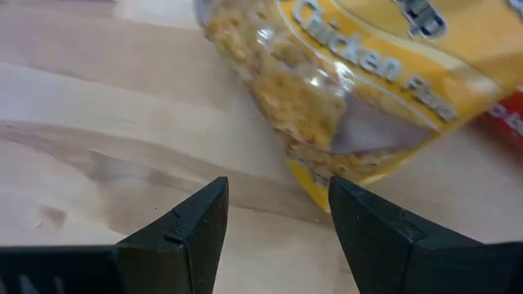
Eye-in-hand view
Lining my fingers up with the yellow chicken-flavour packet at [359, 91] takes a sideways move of 26 mm right.
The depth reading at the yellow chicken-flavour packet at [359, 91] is 97 mm.
